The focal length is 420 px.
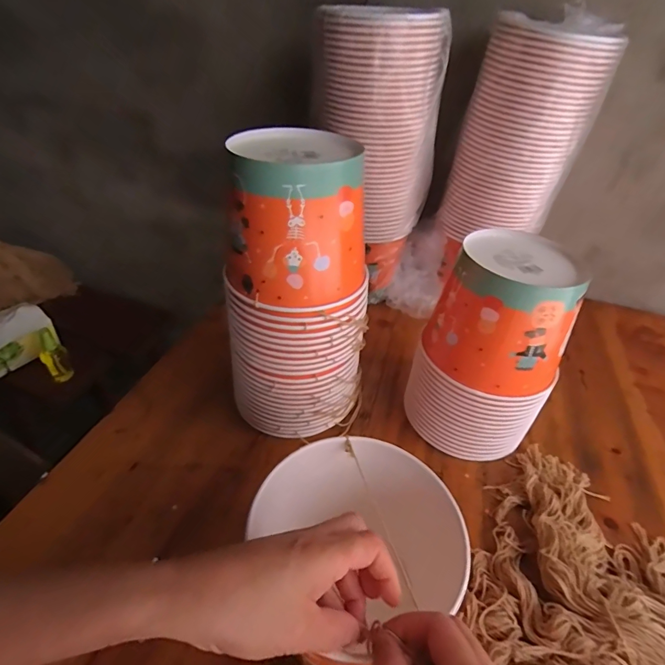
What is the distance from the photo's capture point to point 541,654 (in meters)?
0.34

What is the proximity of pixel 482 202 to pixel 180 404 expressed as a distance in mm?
543

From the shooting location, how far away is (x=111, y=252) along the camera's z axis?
1.12 metres

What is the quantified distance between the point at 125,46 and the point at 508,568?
121.9cm

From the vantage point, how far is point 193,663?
348 millimetres

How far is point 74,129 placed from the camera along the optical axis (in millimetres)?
991

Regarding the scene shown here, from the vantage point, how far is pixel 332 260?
0.40 m

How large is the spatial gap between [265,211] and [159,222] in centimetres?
92.4

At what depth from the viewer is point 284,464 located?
1.154 feet

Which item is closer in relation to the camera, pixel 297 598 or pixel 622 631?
pixel 297 598

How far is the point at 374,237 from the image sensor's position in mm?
658

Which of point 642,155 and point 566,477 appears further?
point 642,155

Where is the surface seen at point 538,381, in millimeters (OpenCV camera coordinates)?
(223, 54, 451)

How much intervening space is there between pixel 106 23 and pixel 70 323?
27.73 inches

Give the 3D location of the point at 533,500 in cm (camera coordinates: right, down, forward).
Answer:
(22.7, 18.9, 47.0)

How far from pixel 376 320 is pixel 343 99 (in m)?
0.34

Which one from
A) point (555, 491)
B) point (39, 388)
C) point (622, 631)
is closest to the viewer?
point (622, 631)

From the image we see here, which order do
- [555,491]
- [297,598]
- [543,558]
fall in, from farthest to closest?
[555,491] > [543,558] > [297,598]

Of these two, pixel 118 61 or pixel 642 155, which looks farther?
pixel 118 61

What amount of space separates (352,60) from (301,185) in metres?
0.28

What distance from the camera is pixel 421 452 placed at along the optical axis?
52.7cm

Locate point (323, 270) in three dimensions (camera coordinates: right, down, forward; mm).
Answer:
(-8, -59, 397)

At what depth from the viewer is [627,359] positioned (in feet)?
2.29
